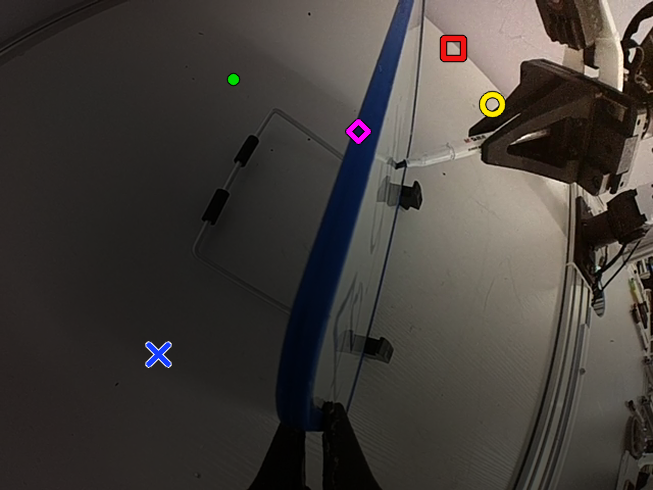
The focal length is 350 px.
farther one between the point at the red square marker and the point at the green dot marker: the point at the red square marker
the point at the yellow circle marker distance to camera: 55.8cm
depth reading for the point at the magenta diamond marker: 7.2cm
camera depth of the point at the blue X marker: 20.7cm
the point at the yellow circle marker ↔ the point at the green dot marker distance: 48.5cm
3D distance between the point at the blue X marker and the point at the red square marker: 69.5cm
